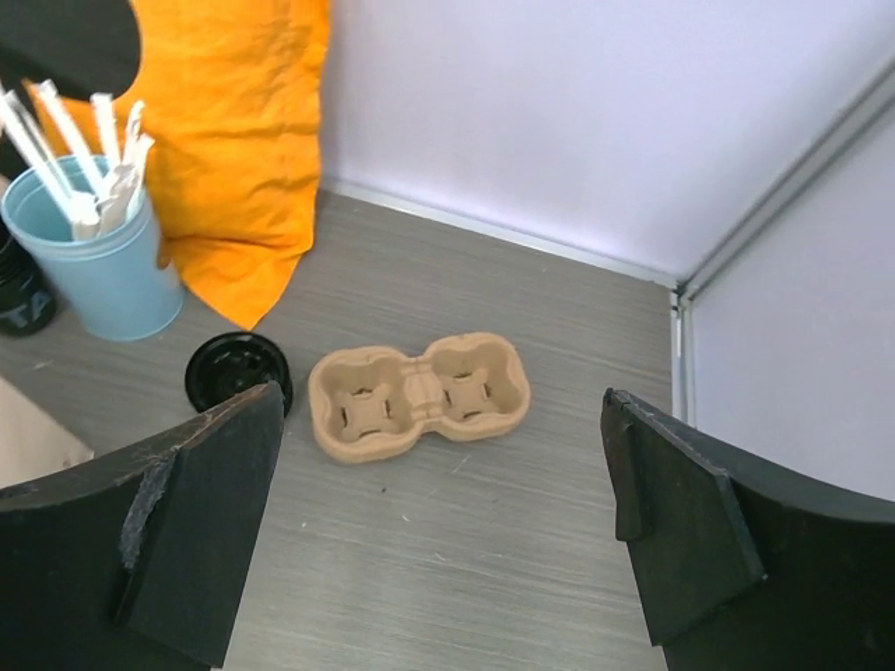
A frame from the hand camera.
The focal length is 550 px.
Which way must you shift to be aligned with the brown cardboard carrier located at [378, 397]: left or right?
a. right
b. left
b.

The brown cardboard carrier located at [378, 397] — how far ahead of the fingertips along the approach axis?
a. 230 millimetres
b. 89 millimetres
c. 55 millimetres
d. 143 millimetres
a.

